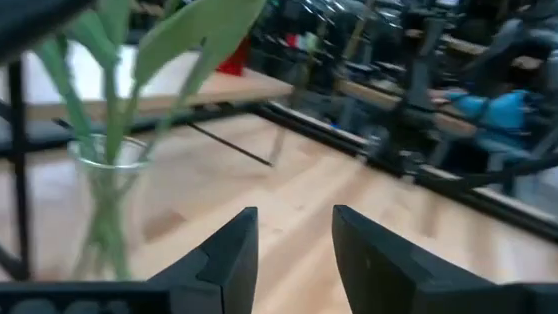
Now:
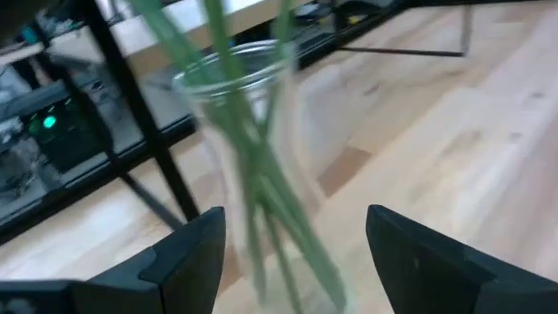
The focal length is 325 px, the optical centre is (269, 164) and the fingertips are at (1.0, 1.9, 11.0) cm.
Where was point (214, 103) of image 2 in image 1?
[97, 174]
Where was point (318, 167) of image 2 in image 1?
[144, 218]
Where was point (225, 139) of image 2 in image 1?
[94, 194]
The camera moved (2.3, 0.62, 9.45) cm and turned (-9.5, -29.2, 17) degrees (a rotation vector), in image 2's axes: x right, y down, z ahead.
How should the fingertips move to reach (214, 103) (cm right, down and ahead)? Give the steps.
Match in image 1: (97, 174)
Lens distortion: small
Without the rotation = (97, 174) rotated by (9.5, 29.2, -17) degrees = (276, 143)
Parallax in x = 276 - 214 = 62 px
Pixels from centre = 276 - 269 = 7 px
Depth = (focal length * move right - pixels from centre * move ahead) / parallax = (325 * 2.3 - 7 * 9.45) / 62 = (747.5 - 66.15) / 62 = 681.35 / 62 = 11.0 cm
Right of the camera = (x - centre x) * depth / focal length = (214 - 269) * 11.0 / 325 = -1.9 cm
Down from the camera = (y - centre y) * depth / focal length = (103 - 164) * 11.0 / 325 = -2.1 cm
From the fingertips = (right, down, depth) - fingertips = (-1.9, -2.1, 11.0) - (1.0, 1.9, 11.0) = (-2.9, -4.0, 0.0) cm
Between the fingers? no
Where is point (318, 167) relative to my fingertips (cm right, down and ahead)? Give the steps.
Match in image 1: (144, 218)
Lens distortion: small
Without the rotation = (144, 218) rotated by (9.5, 29.2, -17) degrees = (326, 170)
Parallax in x = 326 - 318 = 8 px, too small to triangulate
Depth by eye ≈ 29.3 cm
Right of the camera = (x - centre x) * depth / focal length = (318 - 269) * 29.3 / 325 = 4.4 cm
Down from the camera = (y - centre y) * depth / focal length = (167 - 164) * 29.3 / 325 = 0.3 cm
From the fingertips = (right, down, depth) - fingertips = (4.4, 0.3, 29.3) - (1.0, 1.9, 11.0) = (3.4, -1.6, 18.3) cm
Between the fingers? no
